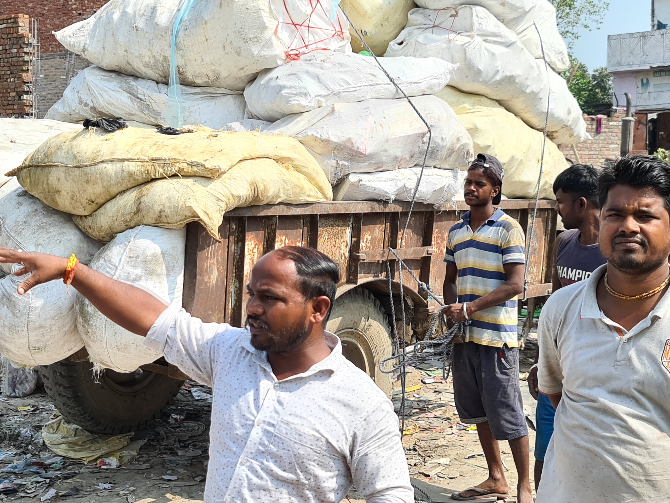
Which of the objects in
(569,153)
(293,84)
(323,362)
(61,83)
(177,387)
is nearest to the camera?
(323,362)

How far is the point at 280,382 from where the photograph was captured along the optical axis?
163 centimetres

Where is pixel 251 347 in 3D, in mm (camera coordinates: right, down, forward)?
(-188, 217, 1718)

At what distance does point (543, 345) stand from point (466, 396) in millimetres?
1771

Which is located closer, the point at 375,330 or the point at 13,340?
the point at 13,340

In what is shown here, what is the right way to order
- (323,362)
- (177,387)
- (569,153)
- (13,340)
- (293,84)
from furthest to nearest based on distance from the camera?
(569,153) → (177,387) → (293,84) → (13,340) → (323,362)

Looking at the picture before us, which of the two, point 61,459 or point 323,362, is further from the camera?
point 61,459

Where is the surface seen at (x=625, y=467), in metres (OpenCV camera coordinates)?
(0.67, 0.50, 1.76)

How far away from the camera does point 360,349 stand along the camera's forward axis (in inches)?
163

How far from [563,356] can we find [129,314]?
3.57 feet

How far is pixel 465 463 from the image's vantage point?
427cm

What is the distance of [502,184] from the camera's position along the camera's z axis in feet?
15.5

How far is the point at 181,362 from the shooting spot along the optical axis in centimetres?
183

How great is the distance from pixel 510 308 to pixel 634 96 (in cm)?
3498

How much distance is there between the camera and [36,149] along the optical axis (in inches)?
135

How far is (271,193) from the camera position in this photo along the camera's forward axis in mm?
3326

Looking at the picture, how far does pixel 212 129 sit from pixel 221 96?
1.72ft

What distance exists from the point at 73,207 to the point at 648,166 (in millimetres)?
2216

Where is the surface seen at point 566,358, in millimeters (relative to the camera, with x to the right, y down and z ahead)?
(585, 270, 1915)

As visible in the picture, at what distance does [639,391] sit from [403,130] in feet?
8.23

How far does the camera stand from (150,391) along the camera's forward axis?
4.47 meters

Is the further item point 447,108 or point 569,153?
point 569,153

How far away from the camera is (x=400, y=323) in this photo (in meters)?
4.45
